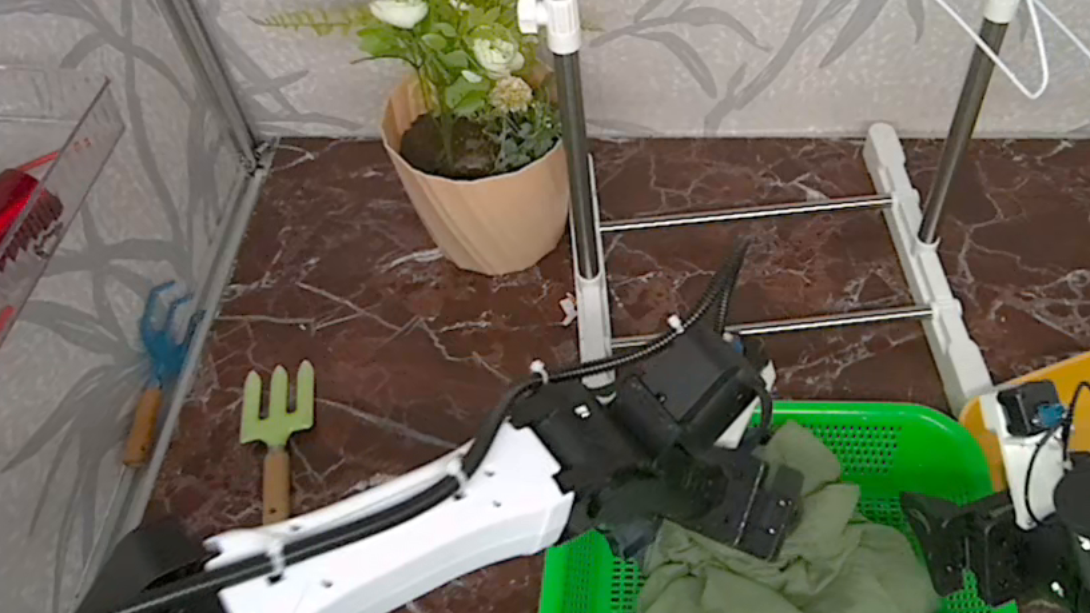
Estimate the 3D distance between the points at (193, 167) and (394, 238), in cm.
26.0
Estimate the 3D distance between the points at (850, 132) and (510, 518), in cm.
84.1
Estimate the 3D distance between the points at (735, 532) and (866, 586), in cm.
16.1
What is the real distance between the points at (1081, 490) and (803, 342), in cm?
49.0
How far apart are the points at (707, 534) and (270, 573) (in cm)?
33.4
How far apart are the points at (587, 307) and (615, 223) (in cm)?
14.3
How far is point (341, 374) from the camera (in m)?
1.022
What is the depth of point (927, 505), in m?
0.670
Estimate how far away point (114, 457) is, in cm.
99.2
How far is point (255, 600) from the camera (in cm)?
43.6
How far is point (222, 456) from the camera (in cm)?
96.2
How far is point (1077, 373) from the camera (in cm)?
94.9
